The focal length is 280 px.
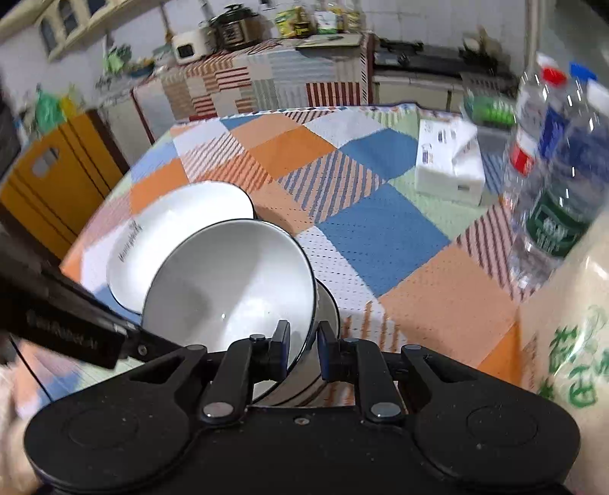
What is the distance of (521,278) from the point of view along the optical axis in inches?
9.48

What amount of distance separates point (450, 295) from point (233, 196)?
27.5cm

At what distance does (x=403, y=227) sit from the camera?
1.071ft

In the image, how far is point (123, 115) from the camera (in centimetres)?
142.5

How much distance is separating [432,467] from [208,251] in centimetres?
17.3

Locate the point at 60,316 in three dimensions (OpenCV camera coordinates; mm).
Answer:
(-90, 19, 77)

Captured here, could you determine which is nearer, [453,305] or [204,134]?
[453,305]

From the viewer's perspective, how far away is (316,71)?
106.4 centimetres

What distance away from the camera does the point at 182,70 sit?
1.162m

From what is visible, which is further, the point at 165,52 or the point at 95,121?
the point at 165,52

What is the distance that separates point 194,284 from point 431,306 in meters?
0.219

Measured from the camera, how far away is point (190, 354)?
8.4 centimetres

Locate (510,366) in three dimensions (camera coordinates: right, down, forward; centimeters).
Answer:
(20.0, 9.7, 20.5)

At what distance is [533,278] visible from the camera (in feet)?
0.732

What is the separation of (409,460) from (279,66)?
4.612 ft

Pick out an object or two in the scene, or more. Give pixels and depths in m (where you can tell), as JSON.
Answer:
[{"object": "tissue pack", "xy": [449, 163], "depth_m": 0.306}, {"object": "yellow door", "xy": [50, 178]}, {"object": "white plate", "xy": [171, 221], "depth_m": 0.369}]

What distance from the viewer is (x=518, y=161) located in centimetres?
26.5
